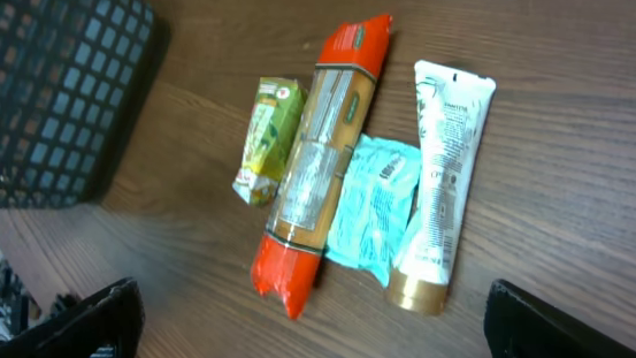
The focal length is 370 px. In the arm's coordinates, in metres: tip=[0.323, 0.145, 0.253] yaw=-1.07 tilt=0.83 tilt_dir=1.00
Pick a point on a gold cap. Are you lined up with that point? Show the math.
Gold cap: at (418, 294)
Going straight down, the gripper lands at: (451, 279)
Gap right in the image: about -0.023 m
Gap up in the image: about -0.011 m
Image right, in the arm's axes = (cos(yaw), sin(yaw)) = (cos(-1.07), sin(-1.07)) = (0.480, -0.877)
Image up, in the arm's axes = (-sin(yaw), cos(yaw)) = (0.877, 0.480)
Move = gap right * image right + gap up * image up = -0.023 * (0.480, -0.877) + (-0.011) * (0.877, 0.480) = (-0.021, 0.015) m
New position = tip + move = (0.323, 0.145) + (-0.021, 0.015) = (0.302, 0.160) m
Distance to move = sqrt((-0.021)^2 + 0.015^2) = 0.026 m
Lined up (within 0.02 m)? 0.026 >= 0.02, so no
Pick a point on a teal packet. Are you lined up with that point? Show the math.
Teal packet: at (373, 204)
Going straight down, the gripper lands at: (451, 279)
Gap right in the image: about -0.062 m
Gap up in the image: about 0.064 m
Image right, in the arm's axes = (cos(yaw), sin(yaw)) = (cos(-1.07), sin(-1.07)) = (0.480, -0.877)
Image up, in the arm's axes = (-sin(yaw), cos(yaw)) = (0.877, 0.480)
Move = gap right * image right + gap up * image up = -0.062 * (0.480, -0.877) + 0.064 * (0.877, 0.480) = (0.026, 0.085) m
New position = tip + move = (0.323, 0.145) + (0.026, 0.085) = (0.349, 0.230) m
Distance to move = sqrt(0.026^2 + 0.085^2) = 0.089 m
Lined up (within 0.02 m)? 0.089 >= 0.02, so no
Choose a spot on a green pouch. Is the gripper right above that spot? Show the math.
Green pouch: at (270, 139)
Going straight down, the gripper lands at: (451, 279)
Gap right in the image: about -0.170 m
Gap up in the image: about 0.141 m
Image right, in the arm's axes = (cos(yaw), sin(yaw)) = (cos(-1.07), sin(-1.07)) = (0.480, -0.877)
Image up, in the arm's axes = (-sin(yaw), cos(yaw)) = (0.877, 0.480)
Move = gap right * image right + gap up * image up = -0.170 * (0.480, -0.877) + 0.141 * (0.877, 0.480) = (0.042, 0.217) m
New position = tip + move = (0.323, 0.145) + (0.042, 0.217) = (0.365, 0.362) m
Distance to move = sqrt(0.042^2 + 0.217^2) = 0.221 m
Lined up (within 0.02 m)? 0.221 >= 0.02, so no
